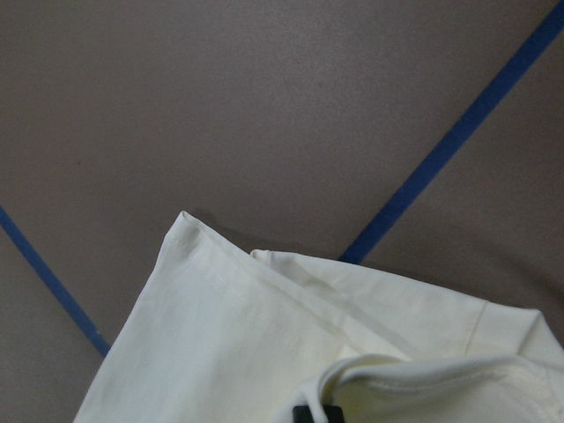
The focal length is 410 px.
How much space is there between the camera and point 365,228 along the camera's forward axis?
219mm

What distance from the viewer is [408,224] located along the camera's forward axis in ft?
0.69

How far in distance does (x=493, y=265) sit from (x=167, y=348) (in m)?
0.19

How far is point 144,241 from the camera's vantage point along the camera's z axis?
0.26 m

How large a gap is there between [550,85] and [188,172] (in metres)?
0.20

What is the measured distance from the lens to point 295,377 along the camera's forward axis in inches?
8.57

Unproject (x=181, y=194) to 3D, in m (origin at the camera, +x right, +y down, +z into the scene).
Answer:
(-0.064, -0.010, 0.259)

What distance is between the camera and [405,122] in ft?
0.72

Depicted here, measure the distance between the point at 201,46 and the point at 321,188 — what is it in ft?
0.42

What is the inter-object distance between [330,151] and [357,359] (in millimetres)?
111

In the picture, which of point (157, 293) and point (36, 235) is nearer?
point (157, 293)

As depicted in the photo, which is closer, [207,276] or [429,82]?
[429,82]

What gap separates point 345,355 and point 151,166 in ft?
0.55

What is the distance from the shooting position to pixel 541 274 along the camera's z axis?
0.624 feet

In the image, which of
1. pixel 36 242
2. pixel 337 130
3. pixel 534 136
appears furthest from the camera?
pixel 36 242

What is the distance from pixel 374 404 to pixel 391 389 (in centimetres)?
1.1

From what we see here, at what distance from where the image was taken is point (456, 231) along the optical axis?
0.669 feet

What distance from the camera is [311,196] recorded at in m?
0.23

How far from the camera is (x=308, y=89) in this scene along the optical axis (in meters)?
0.24

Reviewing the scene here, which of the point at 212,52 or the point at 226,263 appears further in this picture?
the point at 212,52

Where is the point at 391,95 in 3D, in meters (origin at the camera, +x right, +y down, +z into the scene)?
(0.059, -0.063, 0.223)

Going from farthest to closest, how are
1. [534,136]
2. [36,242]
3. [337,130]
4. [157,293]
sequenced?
[36,242] → [157,293] → [337,130] → [534,136]

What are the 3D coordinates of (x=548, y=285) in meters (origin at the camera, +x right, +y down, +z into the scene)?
(0.123, 0.035, 0.189)
